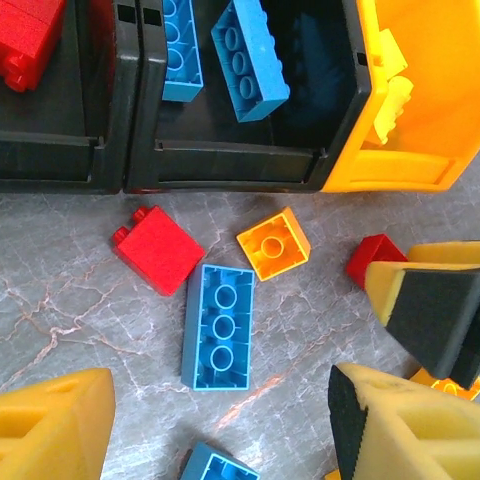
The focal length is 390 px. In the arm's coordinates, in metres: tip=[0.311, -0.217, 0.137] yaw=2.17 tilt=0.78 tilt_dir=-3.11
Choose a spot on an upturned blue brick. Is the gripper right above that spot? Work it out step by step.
Upturned blue brick: pixel (219, 326)
Going straight down, the gripper lands at: (109, 348)
Error right in the image ≈ 0.056 m
Error up in the image ≈ 0.010 m
Image right, in the arm's axes = (cos(yaw), sin(yaw)) = (cos(2.17), sin(2.17)) = (-0.564, 0.826)
Image up, in the arm's axes = (-sin(yaw), cos(yaw)) = (-0.826, -0.564)
Move = error right × image right + error up × image up = 0.056 × (-0.564, 0.826) + 0.010 × (-0.826, -0.564) = (-0.040, 0.041) m
Target = tip + move = (0.311, -0.217) + (-0.040, 0.041) = (0.271, -0.176) m
Distance to move = √((-0.040)² + 0.041²) = 0.057 m
Lined up (within 0.02 m)? 0.057 ≥ 0.02, so no
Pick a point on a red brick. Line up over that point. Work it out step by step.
Red brick: pixel (159, 248)
Going straight down, the gripper lands at: (109, 348)
Error right in the image ≈ 0.021 m
Error up in the image ≈ 0.051 m
Image right, in the arm's axes = (cos(yaw), sin(yaw)) = (cos(2.17), sin(2.17)) = (-0.564, 0.826)
Image up, in the arm's axes = (-sin(yaw), cos(yaw)) = (-0.826, -0.564)
Move = error right × image right + error up × image up = 0.021 × (-0.564, 0.826) + 0.051 × (-0.826, -0.564) = (-0.054, -0.011) m
Target = tip + move = (0.311, -0.217) + (-0.054, -0.011) = (0.257, -0.228) m
Distance to move = √((-0.054)² + (-0.011)²) = 0.055 m
Already lined up (within 0.02 m)? 0.055 ≥ 0.02, so no
